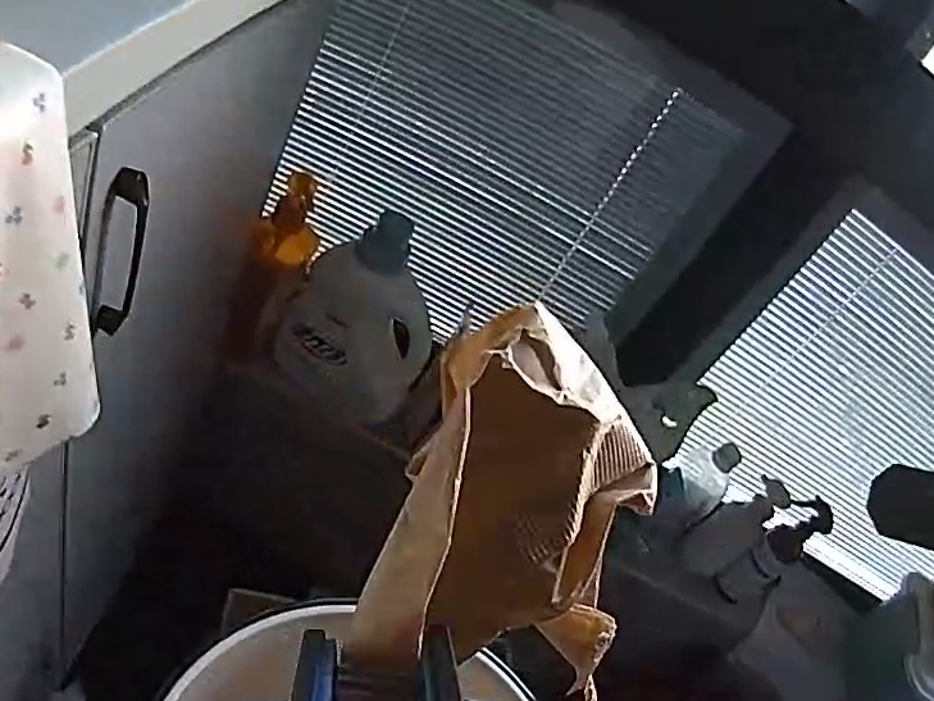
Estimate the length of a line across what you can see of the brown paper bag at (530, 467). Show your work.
True size ~ 5.6 cm
Edge pixels: (474, 652), (570, 335)
Size in the image = sqrt((570 - 474)**2 + (652 - 335)**2) = 331 px
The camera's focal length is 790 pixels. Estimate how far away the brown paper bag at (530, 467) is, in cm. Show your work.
Distance = focal length * true size / size in the image = 790 * 5.6 / 331 = 13.4 cm
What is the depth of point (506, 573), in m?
0.129
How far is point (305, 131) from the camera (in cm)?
80.4
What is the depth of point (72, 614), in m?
0.790
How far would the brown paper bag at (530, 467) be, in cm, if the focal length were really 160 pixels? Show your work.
Distance = focal length * true size / size in the image = 160 * 5.6 / 331 = 2.7 cm
